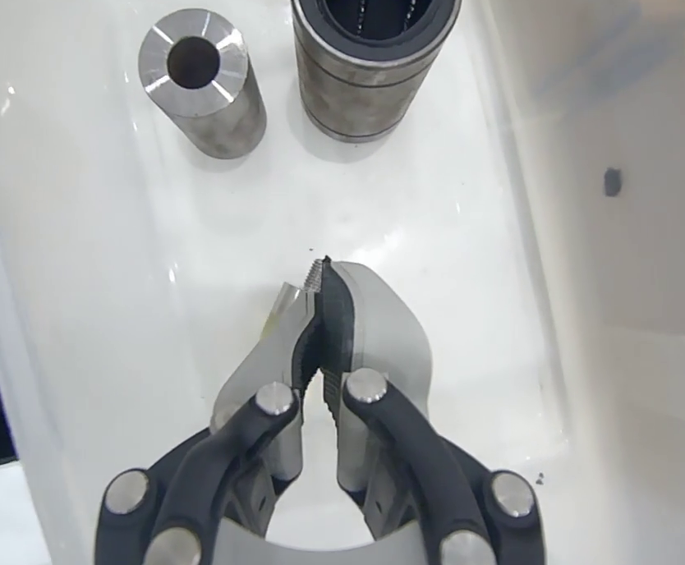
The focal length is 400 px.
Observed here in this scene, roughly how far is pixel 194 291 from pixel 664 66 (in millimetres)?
189

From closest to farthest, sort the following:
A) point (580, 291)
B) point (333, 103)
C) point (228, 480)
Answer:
point (228, 480) < point (333, 103) < point (580, 291)

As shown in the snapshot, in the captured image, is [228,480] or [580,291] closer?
[228,480]

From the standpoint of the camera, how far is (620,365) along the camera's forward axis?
6.09 inches

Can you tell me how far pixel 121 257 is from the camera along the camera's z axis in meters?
0.18

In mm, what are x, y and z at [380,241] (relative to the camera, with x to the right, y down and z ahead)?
(16, -19, 184)

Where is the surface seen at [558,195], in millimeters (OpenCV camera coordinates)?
(93, -38, 170)

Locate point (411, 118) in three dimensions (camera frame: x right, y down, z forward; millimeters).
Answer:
(30, -76, 183)

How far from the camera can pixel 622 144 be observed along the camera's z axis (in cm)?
12.8

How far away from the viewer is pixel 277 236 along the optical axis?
0.18 m

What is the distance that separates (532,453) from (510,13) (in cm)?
20.5

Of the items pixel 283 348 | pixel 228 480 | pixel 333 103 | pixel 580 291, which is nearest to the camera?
pixel 228 480

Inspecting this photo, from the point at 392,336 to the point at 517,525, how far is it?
5.0 centimetres

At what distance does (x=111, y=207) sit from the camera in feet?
0.58

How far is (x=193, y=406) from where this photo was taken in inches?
7.16

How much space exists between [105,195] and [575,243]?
210 millimetres

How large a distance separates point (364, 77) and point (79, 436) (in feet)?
0.65

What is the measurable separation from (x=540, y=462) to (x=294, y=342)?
15.9cm

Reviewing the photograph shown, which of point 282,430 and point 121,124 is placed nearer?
point 282,430

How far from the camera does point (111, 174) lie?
0.579 ft

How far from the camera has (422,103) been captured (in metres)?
0.18

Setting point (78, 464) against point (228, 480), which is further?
point (78, 464)

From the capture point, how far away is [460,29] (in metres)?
0.18
